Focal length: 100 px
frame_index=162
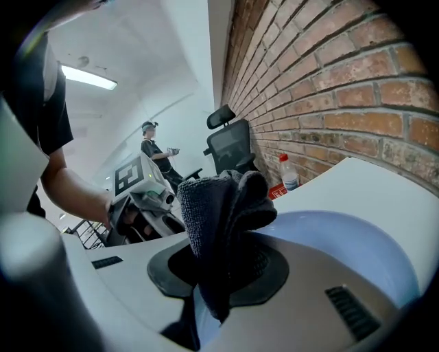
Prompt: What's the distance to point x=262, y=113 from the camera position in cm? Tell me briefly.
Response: Roughly 56.1 centimeters from the viewpoint.

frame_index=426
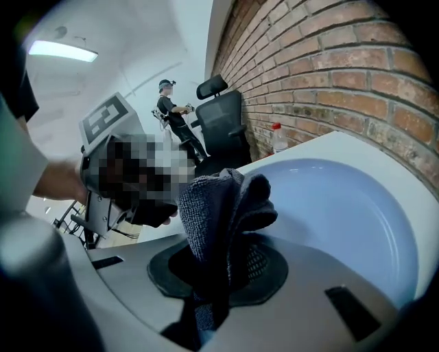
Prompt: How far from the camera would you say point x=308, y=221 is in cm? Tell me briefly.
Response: About 9.6 centimeters.

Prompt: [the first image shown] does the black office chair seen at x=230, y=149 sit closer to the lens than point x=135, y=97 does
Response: Yes

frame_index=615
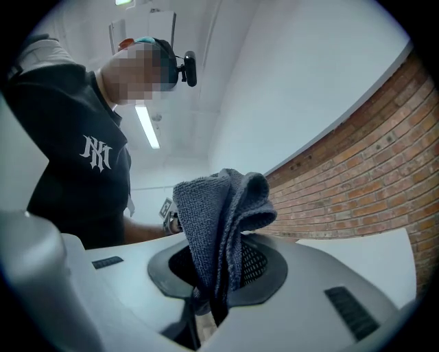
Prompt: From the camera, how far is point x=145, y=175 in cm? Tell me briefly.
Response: Approximately 253.0 centimeters.

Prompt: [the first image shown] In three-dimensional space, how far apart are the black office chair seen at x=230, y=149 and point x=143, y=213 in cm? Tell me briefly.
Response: 96.2 centimeters

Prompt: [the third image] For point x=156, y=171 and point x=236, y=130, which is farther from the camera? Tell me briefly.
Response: Point x=156, y=171 lies farther out.

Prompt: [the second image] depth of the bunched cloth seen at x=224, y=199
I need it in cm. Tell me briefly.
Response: 6.6 centimeters from the camera.

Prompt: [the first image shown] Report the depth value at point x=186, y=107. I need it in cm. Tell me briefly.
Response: Close to 196.5 centimeters.

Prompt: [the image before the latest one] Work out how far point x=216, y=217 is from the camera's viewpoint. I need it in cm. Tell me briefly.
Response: 6.0 centimeters.

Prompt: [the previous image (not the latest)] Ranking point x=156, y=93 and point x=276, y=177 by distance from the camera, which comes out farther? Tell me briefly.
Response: Point x=156, y=93, it's more distant.

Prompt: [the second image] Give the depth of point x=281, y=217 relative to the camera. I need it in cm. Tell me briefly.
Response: About 11.5 centimeters.

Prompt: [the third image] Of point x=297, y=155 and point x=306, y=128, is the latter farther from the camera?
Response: No

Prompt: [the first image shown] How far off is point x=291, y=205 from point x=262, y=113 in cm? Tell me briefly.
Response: The distance is about 61.0 centimeters.

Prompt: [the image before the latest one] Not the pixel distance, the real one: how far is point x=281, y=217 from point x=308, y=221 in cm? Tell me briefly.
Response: About 3.4 centimeters, straight-line.

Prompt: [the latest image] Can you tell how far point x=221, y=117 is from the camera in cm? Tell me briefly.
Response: Its depth is about 190.3 centimeters.

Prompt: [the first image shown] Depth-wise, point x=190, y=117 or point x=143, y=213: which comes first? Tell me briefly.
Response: Point x=143, y=213 is the nearer one.

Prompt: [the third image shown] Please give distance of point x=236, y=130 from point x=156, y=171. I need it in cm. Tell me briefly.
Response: Somewhere around 244.3 centimeters.

